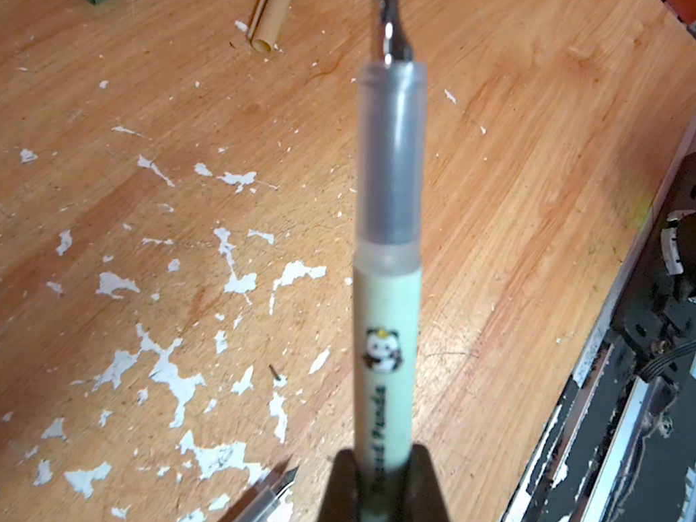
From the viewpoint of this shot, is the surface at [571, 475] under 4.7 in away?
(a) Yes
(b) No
(b)
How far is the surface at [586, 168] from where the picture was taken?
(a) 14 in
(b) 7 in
(a)
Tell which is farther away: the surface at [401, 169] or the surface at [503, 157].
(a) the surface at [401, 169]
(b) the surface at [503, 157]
(b)
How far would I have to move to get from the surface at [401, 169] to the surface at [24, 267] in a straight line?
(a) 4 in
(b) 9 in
(b)
